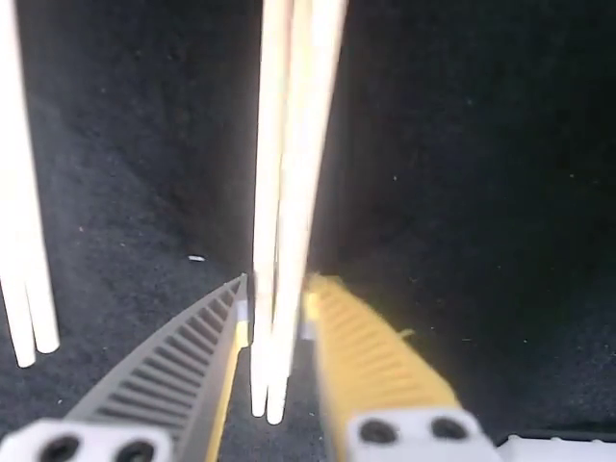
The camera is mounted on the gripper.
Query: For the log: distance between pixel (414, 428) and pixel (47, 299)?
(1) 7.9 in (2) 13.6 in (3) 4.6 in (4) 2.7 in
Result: 3
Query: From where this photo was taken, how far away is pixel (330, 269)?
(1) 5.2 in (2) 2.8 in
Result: 1
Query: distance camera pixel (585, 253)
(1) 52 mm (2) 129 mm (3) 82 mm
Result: 2
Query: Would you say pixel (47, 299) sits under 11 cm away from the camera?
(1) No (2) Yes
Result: 1
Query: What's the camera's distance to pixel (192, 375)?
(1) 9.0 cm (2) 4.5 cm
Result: 1
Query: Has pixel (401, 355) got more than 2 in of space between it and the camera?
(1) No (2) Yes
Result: 2
